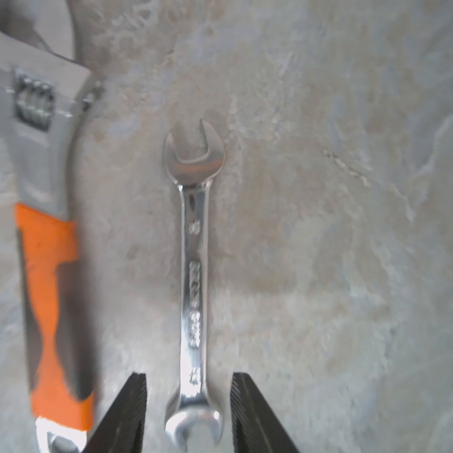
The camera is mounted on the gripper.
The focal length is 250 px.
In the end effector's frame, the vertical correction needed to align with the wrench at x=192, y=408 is 47 millimetres down.
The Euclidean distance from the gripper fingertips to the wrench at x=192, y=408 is 50 millimetres.
